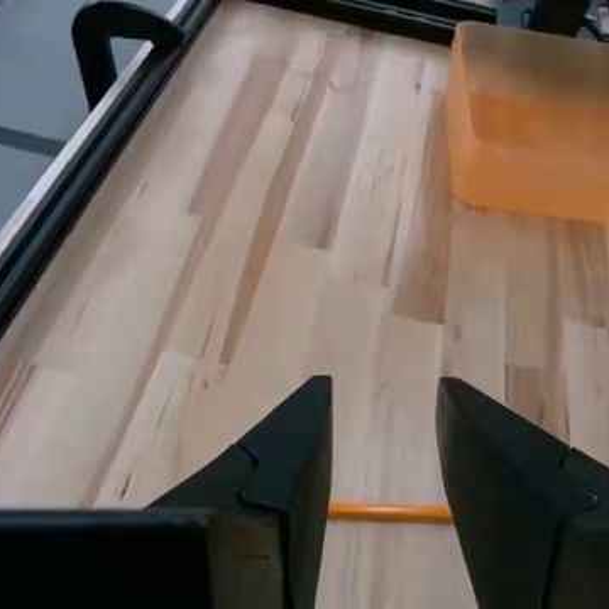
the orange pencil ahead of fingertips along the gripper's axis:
152 mm
